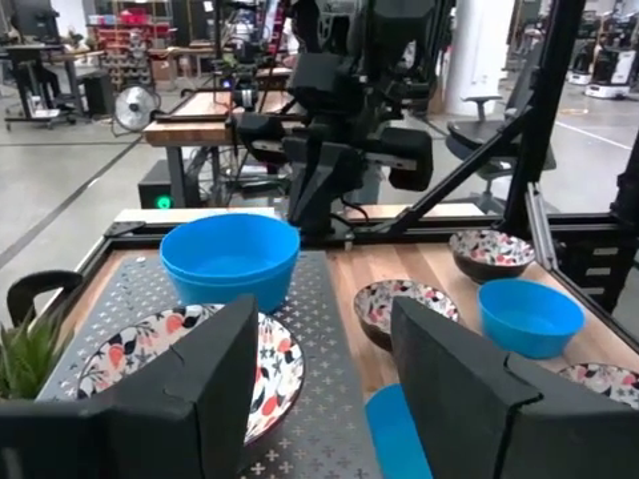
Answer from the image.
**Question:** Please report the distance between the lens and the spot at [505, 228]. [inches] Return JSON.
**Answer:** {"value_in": 32.3}

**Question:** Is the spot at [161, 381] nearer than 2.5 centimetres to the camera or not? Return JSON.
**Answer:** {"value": false}

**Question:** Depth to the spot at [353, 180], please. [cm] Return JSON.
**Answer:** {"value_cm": 41.1}

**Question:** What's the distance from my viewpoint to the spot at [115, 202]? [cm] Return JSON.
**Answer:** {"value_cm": 304.3}

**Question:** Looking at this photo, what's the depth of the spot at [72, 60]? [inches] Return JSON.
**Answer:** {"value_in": 184.5}

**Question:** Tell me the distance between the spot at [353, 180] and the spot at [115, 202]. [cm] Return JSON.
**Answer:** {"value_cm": 304.6}

